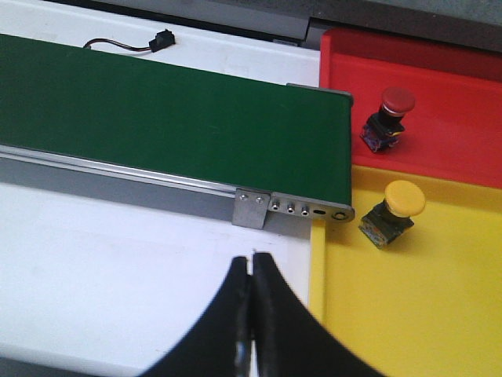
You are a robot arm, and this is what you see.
Moving sideways at a steady speed, the red-capped button near (398,100) would exit the picture quickest by heading which way, right or left?
(1) left
(2) right
2
Reading the photo row by row from the top, which of the yellow-capped button near (405,198) or the red-capped button near (398,100) would you reach first?
(1) the red-capped button
(2) the yellow-capped button
1
If you covered the right half of this photo with your hand, would most of the yellow tray near (413,305) still be visible?
(1) yes
(2) no
2
Is a right pan the correct fix for the yellow-capped button near (405,198) being off-centre?
(1) no
(2) yes
2
